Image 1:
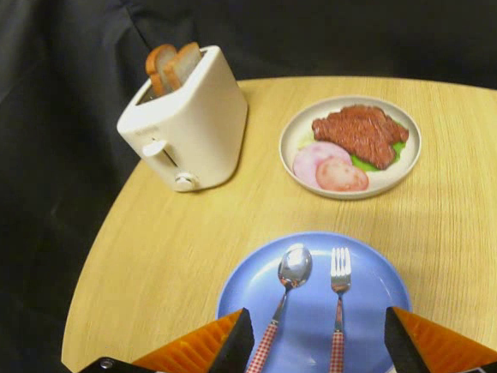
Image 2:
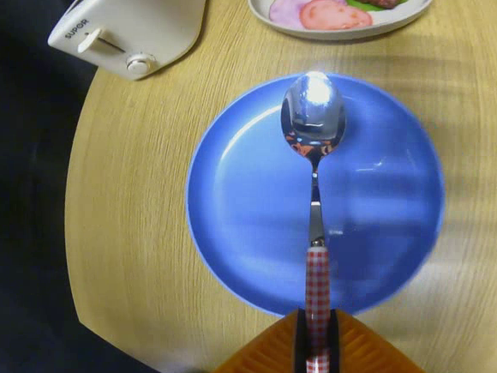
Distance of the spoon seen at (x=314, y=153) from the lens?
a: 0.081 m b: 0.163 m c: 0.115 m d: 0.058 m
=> b
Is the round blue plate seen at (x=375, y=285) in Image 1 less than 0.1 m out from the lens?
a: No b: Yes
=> a
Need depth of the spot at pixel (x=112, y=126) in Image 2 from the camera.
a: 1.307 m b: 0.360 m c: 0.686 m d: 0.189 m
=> b
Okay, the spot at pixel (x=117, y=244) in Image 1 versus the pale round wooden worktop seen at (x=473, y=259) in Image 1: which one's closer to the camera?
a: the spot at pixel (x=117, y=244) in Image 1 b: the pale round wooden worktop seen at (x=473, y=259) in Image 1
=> b
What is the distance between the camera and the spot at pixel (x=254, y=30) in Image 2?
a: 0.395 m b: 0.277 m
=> b
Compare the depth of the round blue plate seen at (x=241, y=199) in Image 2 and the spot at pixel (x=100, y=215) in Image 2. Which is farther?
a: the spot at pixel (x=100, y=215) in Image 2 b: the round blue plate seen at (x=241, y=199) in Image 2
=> a
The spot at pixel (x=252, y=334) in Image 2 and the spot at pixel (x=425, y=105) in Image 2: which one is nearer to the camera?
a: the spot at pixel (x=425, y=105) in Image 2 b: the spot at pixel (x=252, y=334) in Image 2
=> a
